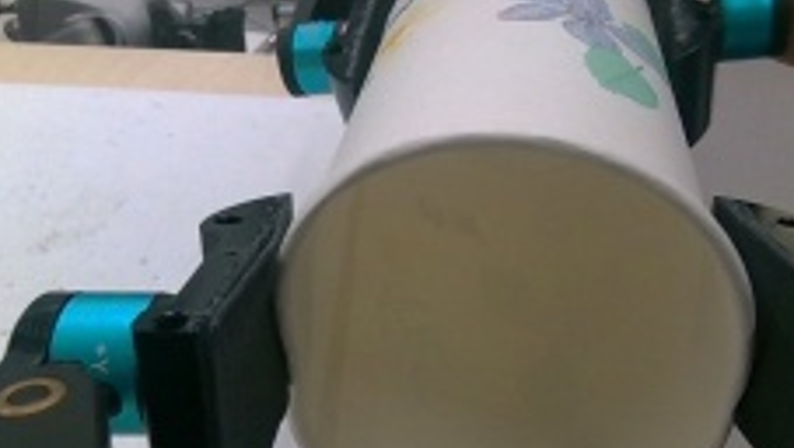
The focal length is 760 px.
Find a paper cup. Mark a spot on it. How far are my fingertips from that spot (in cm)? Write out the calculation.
Where the fingertips would meet: at (498, 294), depth ≈ 11.4 cm
Paper cup: at (519, 302), depth ≈ 8.2 cm
Forward = object depth - fingertip depth = 8.2 - 11.4 = -3.2 cm
Right of the fingertips ≈ 0.0 cm
Down from the fingertips ≈ -0.1 cm
Total distance = √(forward² + right² + down²) = √((-3.2)² + 0.0² + (-0.1)²) = 3.2 cm
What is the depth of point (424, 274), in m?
0.081
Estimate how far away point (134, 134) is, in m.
0.412
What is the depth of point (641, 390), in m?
0.084
